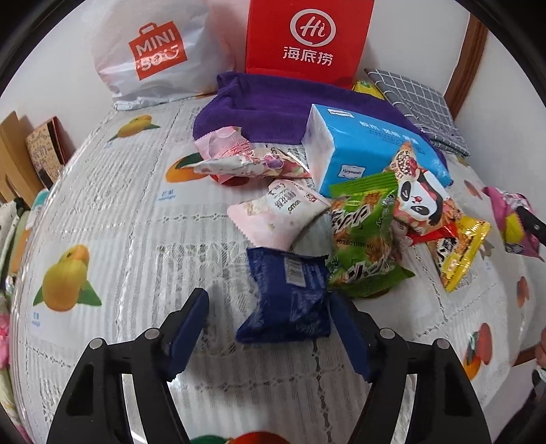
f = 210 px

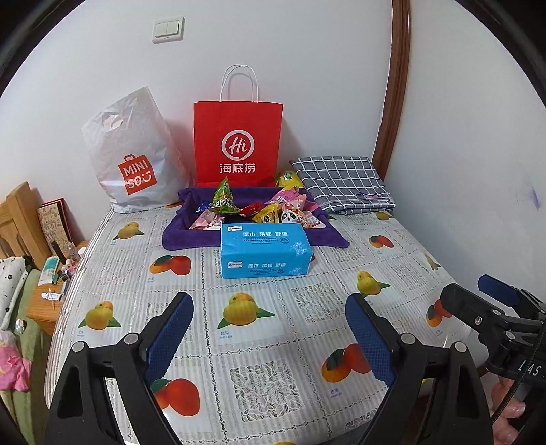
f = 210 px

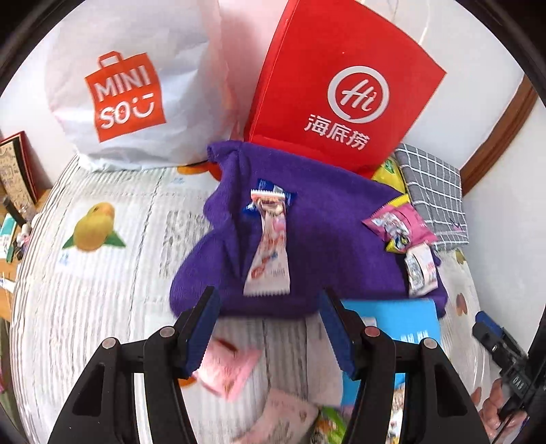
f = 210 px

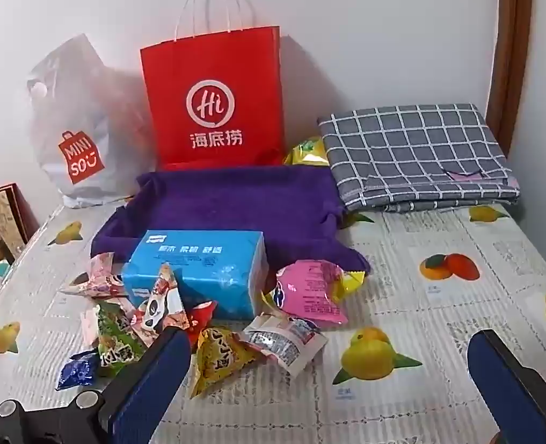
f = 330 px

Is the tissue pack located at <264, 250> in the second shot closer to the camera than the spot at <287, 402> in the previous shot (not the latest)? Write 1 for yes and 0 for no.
0
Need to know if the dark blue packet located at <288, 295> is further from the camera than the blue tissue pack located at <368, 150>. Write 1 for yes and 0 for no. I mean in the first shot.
0
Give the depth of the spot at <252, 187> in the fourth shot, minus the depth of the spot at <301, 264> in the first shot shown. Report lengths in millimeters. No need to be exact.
448
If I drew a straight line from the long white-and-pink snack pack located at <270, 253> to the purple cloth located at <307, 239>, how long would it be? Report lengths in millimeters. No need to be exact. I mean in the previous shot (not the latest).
86
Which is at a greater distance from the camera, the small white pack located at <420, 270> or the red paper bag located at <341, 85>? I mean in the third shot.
small white pack
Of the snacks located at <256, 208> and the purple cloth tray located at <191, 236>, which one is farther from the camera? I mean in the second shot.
snacks
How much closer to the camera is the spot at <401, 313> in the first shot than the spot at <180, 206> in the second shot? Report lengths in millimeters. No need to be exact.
399
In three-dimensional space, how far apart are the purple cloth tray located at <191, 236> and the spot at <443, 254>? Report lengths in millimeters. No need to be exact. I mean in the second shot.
760
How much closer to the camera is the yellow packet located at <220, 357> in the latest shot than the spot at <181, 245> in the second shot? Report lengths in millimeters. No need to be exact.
127
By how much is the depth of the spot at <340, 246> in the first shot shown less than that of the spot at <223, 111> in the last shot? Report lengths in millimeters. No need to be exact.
403
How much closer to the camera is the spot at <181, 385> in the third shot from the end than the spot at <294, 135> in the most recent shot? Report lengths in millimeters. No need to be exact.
467
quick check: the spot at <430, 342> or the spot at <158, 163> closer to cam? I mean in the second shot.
spot at <430, 342>
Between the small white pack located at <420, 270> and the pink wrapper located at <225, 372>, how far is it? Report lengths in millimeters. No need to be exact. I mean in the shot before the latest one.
270
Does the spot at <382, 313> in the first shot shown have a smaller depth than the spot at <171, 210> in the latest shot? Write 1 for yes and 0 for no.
1
